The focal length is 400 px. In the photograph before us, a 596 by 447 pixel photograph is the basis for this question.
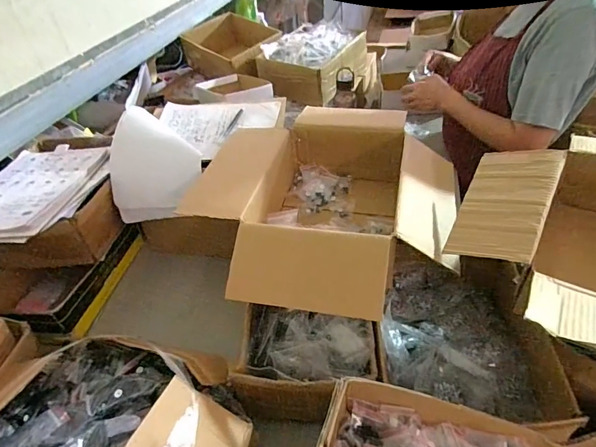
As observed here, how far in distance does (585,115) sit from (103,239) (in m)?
1.954

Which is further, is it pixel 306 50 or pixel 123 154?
pixel 306 50

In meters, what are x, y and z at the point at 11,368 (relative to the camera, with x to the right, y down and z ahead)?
(-0.473, 0.239, 0.659)

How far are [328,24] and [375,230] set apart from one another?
92.5cm

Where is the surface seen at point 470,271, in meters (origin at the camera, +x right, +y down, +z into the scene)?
(0.327, 0.091, 0.756)

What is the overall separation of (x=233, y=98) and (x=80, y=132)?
421 millimetres

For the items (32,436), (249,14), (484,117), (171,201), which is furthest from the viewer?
(249,14)

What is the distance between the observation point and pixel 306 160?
91.7cm

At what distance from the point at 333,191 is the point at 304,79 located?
1.679 ft

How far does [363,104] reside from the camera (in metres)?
1.431

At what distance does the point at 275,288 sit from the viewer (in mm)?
636

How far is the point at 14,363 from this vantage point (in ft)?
2.174

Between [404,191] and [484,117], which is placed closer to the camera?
[404,191]

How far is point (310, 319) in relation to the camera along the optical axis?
0.659 meters

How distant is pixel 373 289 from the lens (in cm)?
63.0

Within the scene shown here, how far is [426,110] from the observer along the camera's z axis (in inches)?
44.11

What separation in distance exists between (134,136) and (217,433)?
594 mm

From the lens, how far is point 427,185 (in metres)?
0.729

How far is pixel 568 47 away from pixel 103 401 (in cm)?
103.7

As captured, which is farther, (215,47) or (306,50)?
(215,47)

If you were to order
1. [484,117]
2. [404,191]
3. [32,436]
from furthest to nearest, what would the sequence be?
[484,117]
[404,191]
[32,436]

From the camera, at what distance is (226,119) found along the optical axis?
0.933 m

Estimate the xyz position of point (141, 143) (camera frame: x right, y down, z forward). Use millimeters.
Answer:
(-322, -164, 820)
